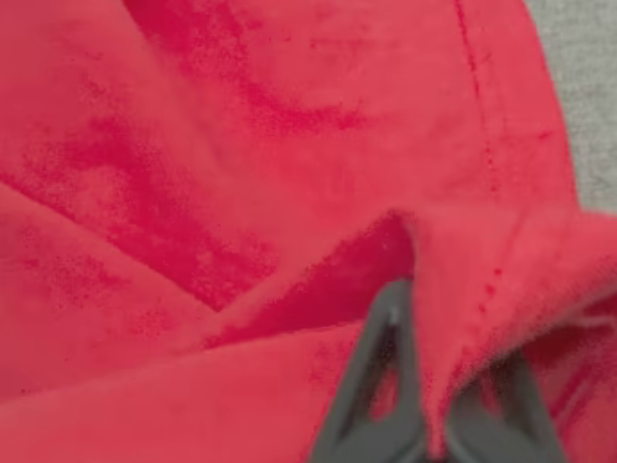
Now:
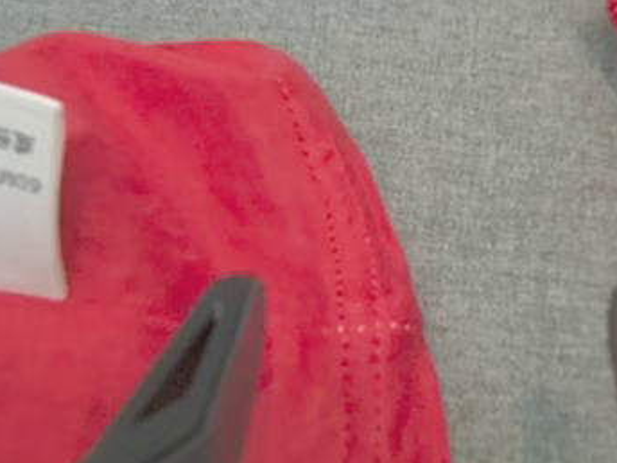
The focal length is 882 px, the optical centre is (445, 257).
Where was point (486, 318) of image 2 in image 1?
out of view
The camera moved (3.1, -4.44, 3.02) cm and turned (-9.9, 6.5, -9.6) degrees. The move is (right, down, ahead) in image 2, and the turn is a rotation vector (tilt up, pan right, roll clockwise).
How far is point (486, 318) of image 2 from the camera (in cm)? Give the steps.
In image 1: out of view, so can't triangulate
Estimated depth ≈ 14.5 cm
